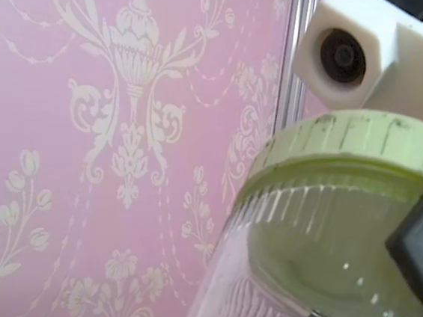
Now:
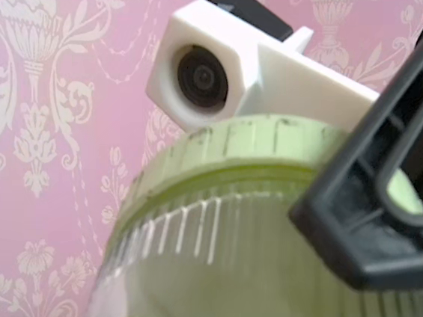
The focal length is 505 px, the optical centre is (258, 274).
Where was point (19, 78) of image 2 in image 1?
[121, 99]
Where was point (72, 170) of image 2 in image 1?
[160, 186]
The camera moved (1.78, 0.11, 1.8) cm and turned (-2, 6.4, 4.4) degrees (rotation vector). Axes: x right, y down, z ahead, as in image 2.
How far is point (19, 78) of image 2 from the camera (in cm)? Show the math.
In image 1: (121, 99)
Lens distortion: small, but non-square pixels can throw off triangulation
Depth: about 53.4 cm
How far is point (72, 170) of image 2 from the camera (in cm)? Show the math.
In image 1: (160, 186)
Lens distortion: small, but non-square pixels can throw off triangulation
Depth: about 62.1 cm
